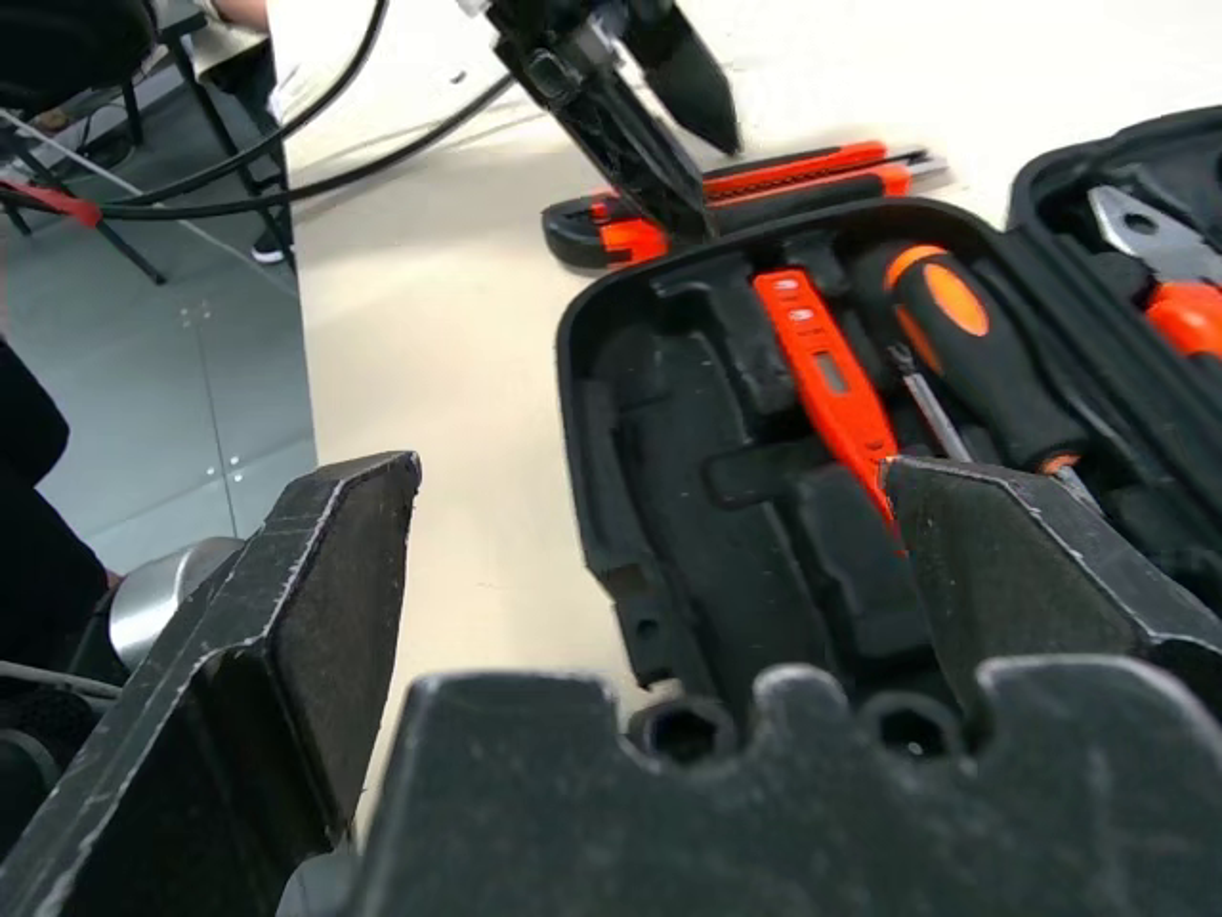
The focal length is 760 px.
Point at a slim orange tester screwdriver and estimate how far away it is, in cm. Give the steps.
Location: (821, 373)
Opposite edges: (806, 409), (867, 377)
Size in the image = sqrt((867 - 806)**2 + (409 - 377)**2) = 69 px
True size ~ 2.0 cm
Depth = focal length * true size / size in the image = 760 * 2.0 / 69 = 22.0 cm
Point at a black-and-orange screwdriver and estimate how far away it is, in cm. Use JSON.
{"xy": [974, 344], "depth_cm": 21.2}
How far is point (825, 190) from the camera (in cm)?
27.4
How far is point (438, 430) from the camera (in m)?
0.26
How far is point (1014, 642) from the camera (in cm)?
7.3
